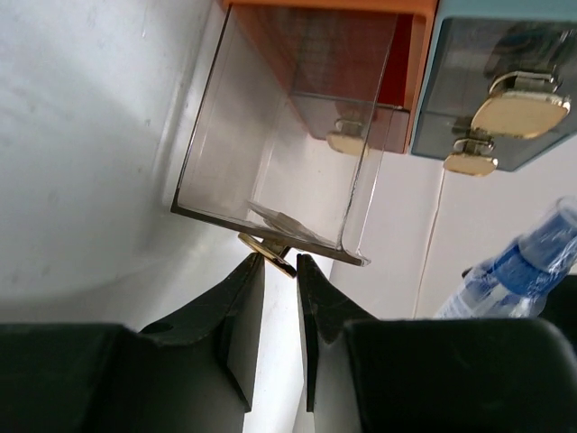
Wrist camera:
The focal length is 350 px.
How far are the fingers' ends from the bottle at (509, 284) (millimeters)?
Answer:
The gap is 98 millimeters.
